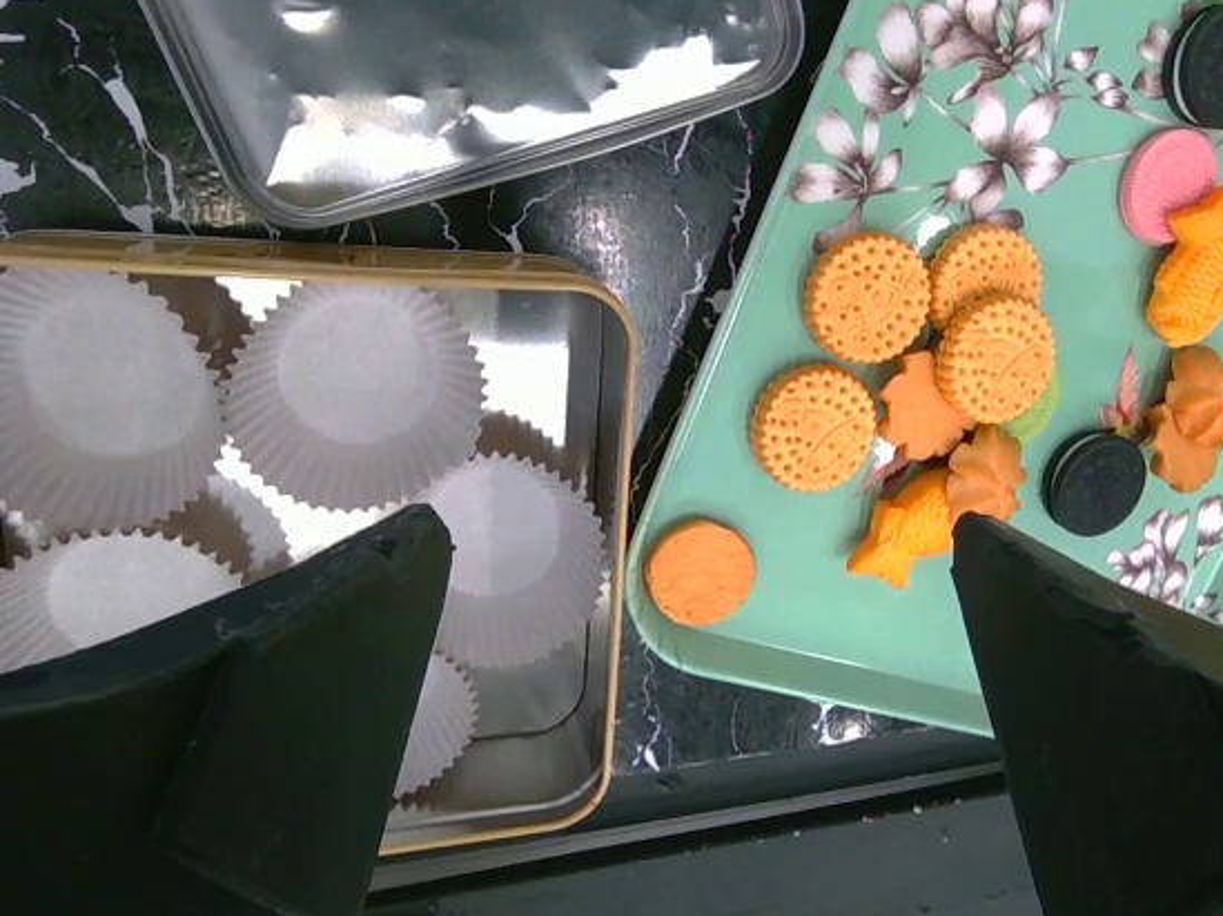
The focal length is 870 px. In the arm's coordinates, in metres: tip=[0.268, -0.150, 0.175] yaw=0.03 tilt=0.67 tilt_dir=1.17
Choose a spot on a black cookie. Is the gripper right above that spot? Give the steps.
Black cookie: at (1219, 65)
Where the gripper would land: (562, 344)
Offset right in the image ~ 0.251 m
Offset up in the image ~ 0.101 m
Image right, in the arm's axes = (cos(yaw), sin(yaw)) = (cos(0.03), sin(0.03)) = (1.000, 0.030)
Image up, in the arm's axes = (-sin(yaw), cos(yaw)) = (-0.030, 1.000)
Move = offset right * image right + offset up * image up = 0.251 * (1.000, 0.030) + 0.101 * (-0.030, 1.000) = (0.248, 0.109) m
Target = tip + move = (0.268, -0.150) + (0.248, 0.109) = (0.516, -0.041) m
Length of the move = sqrt(0.248**2 + 0.109**2) = 0.271 m
Lined up (within 0.02 m)? 0.271 >= 0.02, so no
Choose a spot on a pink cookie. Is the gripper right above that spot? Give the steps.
Pink cookie: at (1170, 172)
Where the gripper would land: (562, 344)
Offset right in the image ~ 0.240 m
Offset up in the image ~ 0.060 m
Image right, in the arm's axes = (cos(yaw), sin(yaw)) = (cos(0.03), sin(0.03)) = (1.000, 0.030)
Image up, in the arm's axes = (-sin(yaw), cos(yaw)) = (-0.030, 1.000)
Move = offset right * image right + offset up * image up = 0.240 * (1.000, 0.030) + 0.060 * (-0.030, 1.000) = (0.238, 0.067) m
Target = tip + move = (0.268, -0.150) + (0.238, 0.067) = (0.506, -0.083) m
Length of the move = sqrt(0.238**2 + 0.067**2) = 0.247 m
Lined up (within 0.02 m)? 0.247 >= 0.02, so no
